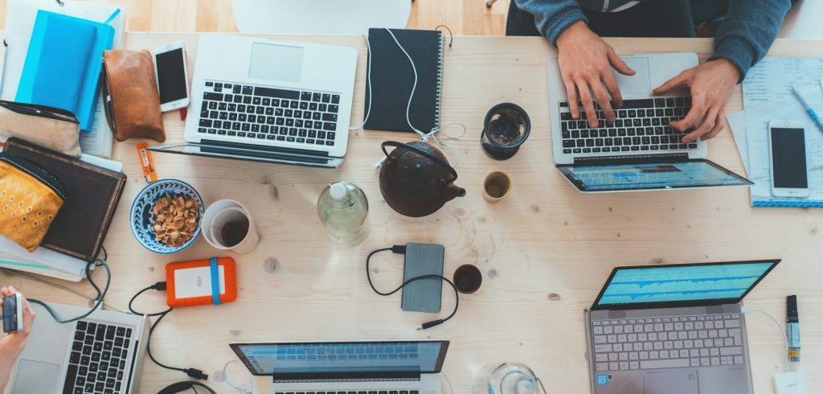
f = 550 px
(1) What is the distance between the camera and the black notebook near (403,80)?
A: 84.3 inches
B: 42.2 inches
Solution: B
(2) Let me check the distance from the macbook laptop near (633,135) to the blue notebook near (65,63).
A: 26.1 inches
B: 16.3 inches
C: 66.7 inches
D: 41.7 inches
Solution: D
(3) The laptop keyboard near (667,343) closer than 50 inches to the lens?
A: Yes
B: No
Solution: A
(4) Distance from camera to the white charging cable near (408,106): does it exceed 20 inches?
A: Yes
B: No
Solution: A
